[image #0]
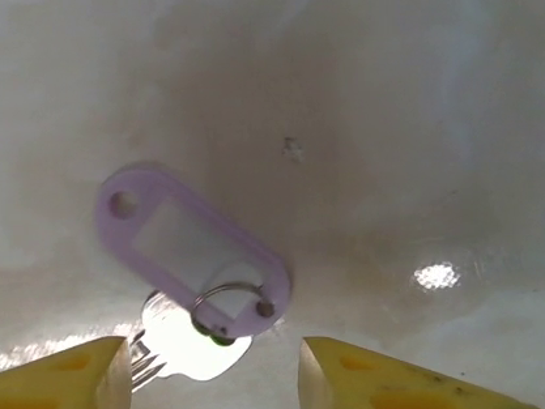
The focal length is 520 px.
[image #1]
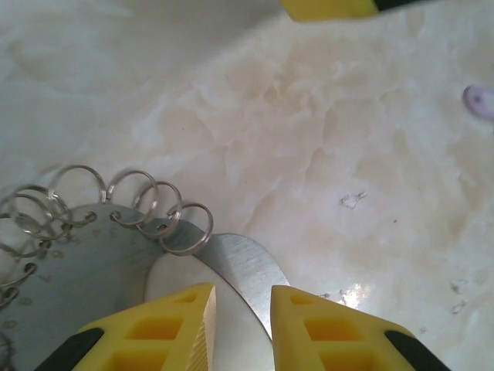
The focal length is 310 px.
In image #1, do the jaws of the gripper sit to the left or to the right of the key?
Left.
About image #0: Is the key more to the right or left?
Left.
